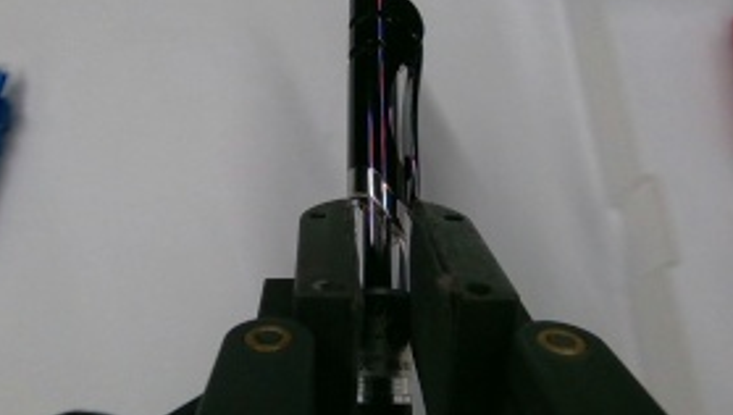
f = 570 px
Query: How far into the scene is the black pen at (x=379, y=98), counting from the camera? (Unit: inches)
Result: 4.0 inches
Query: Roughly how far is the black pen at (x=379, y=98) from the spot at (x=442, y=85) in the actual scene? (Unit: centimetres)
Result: 7.5 centimetres
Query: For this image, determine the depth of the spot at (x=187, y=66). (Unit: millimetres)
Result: 169 millimetres
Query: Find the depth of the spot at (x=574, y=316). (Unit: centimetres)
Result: 15.0 centimetres
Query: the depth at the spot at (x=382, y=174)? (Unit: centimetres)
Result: 9.6 centimetres
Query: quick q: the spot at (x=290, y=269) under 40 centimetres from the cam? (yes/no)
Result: yes
